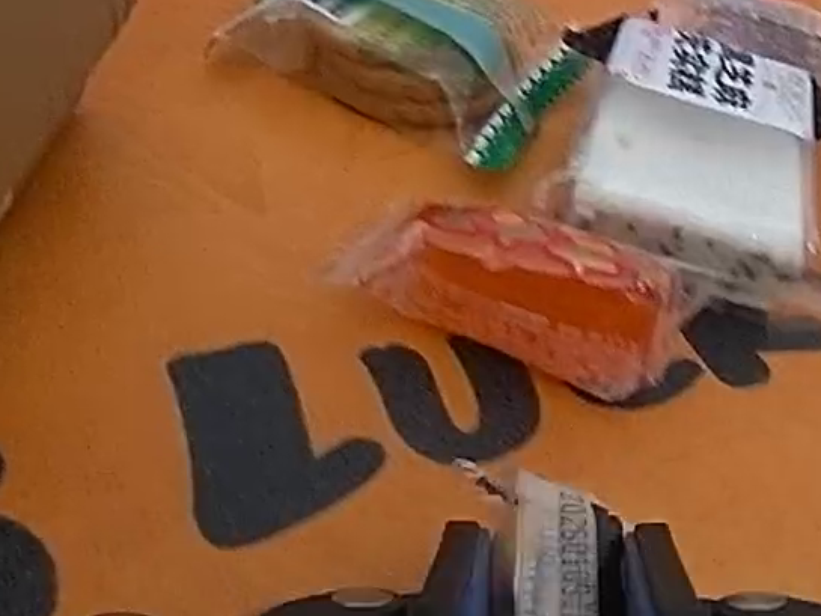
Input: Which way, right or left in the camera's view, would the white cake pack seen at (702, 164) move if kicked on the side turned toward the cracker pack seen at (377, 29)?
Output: right
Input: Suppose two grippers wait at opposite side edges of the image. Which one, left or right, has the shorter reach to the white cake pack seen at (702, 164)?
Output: right
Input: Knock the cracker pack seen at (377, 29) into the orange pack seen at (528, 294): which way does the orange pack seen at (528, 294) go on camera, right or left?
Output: right
